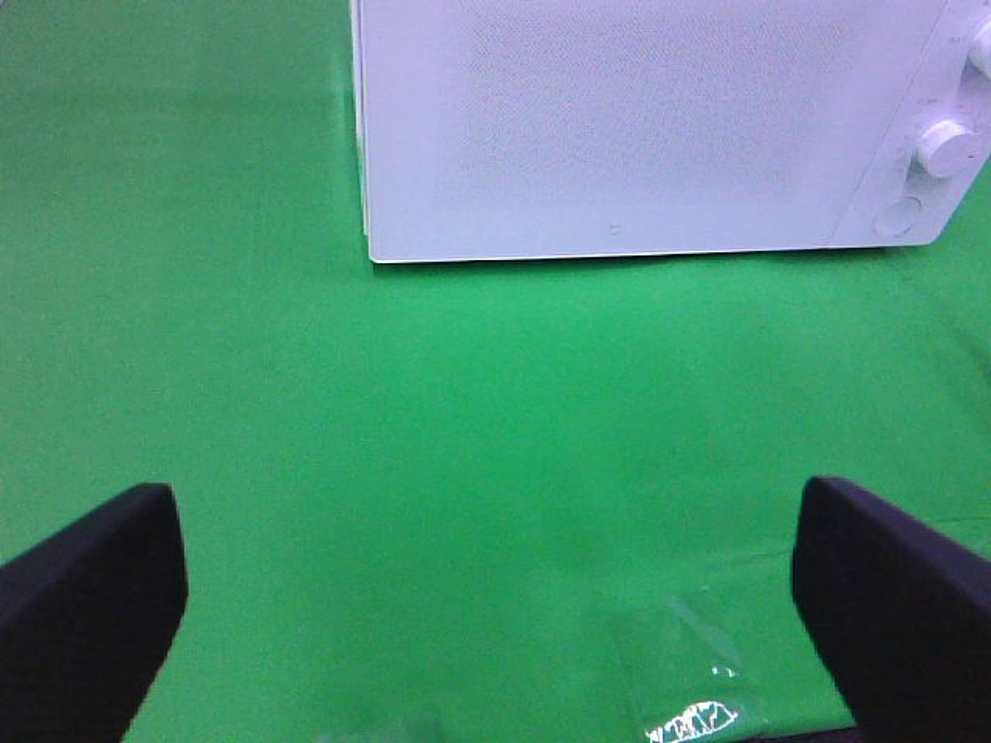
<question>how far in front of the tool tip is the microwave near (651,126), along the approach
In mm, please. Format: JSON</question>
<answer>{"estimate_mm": 397}</answer>
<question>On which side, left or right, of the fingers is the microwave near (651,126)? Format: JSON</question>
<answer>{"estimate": "right"}</answer>
